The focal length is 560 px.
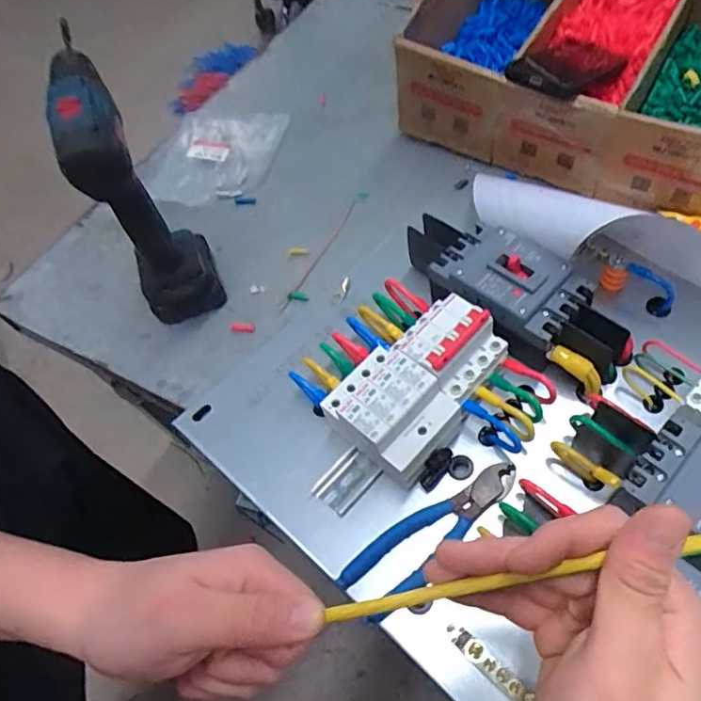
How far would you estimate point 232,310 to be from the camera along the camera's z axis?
0.60 meters

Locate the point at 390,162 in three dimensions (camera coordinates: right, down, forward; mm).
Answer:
(52, -225, 692)

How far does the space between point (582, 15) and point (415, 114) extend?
0.813ft

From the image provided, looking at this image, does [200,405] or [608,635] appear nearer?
[608,635]

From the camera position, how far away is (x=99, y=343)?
0.60m

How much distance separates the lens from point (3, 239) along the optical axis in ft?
4.28

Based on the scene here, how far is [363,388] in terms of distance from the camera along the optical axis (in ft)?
1.44

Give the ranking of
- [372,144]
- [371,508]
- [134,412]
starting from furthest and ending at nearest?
[134,412], [372,144], [371,508]

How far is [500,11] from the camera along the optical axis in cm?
75.6

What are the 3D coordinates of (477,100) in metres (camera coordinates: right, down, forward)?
(0.139, -0.268, 0.610)

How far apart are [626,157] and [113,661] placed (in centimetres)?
59.5

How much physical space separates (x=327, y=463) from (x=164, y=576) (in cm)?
21.8

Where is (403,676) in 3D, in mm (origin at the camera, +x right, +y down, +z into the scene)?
(75, 461, 764)

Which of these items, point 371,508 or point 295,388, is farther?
point 295,388

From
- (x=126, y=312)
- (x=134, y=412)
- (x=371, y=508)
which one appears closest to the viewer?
(x=371, y=508)

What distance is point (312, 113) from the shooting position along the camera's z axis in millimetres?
756

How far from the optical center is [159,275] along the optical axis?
55.0cm

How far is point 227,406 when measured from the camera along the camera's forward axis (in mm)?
530

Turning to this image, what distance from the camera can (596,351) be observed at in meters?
0.46

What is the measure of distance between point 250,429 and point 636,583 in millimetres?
380

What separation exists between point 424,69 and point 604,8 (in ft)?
0.91

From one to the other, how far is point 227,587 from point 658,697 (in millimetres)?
191

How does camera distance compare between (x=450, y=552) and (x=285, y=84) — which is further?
(x=285, y=84)
